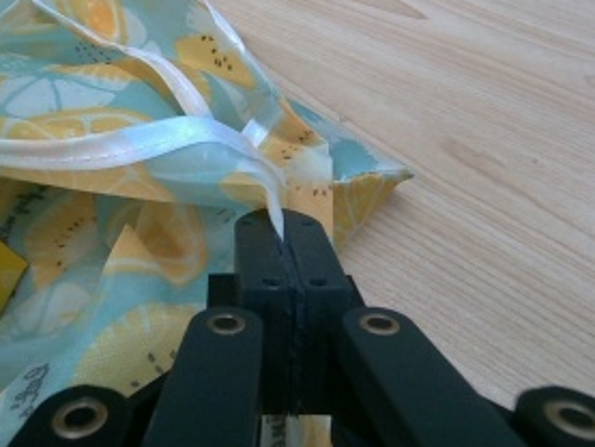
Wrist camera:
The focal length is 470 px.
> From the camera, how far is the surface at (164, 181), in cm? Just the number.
10.4
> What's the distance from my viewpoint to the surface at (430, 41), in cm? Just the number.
19.3
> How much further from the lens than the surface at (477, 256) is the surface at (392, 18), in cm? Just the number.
4.6
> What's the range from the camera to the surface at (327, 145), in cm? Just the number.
14.4
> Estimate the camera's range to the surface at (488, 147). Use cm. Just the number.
17.0
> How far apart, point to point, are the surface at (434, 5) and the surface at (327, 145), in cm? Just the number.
10.1
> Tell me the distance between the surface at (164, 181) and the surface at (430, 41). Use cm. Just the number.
13.6
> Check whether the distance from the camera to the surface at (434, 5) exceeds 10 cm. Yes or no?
yes
